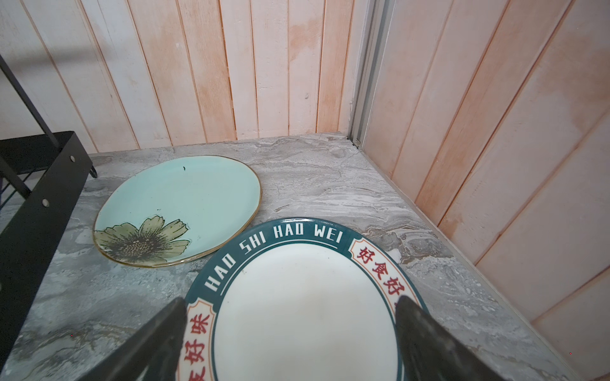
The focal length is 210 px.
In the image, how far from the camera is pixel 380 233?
265 mm

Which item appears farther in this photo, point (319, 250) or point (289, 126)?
point (289, 126)

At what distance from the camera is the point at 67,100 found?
0.383 metres

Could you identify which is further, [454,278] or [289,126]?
[289,126]

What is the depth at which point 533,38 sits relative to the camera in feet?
0.693

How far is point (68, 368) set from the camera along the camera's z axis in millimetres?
160

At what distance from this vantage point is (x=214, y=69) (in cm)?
40.7

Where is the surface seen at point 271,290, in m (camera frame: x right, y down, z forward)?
(-0.018, 0.095, 0.210)

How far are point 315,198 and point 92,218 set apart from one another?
29.9 centimetres

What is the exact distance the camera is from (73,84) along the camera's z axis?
37.3 cm

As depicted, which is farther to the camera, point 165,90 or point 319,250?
point 165,90

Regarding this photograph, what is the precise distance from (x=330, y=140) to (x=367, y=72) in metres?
0.147

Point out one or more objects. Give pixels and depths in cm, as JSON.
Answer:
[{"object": "lettered plate", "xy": [303, 332], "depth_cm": 18.2}]

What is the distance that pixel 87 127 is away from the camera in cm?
41.0

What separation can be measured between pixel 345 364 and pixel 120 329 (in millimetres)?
188

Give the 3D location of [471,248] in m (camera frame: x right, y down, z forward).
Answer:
(0.248, 0.079, 0.289)

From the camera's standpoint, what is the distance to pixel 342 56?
1.442 ft

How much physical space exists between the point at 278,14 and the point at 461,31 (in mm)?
284
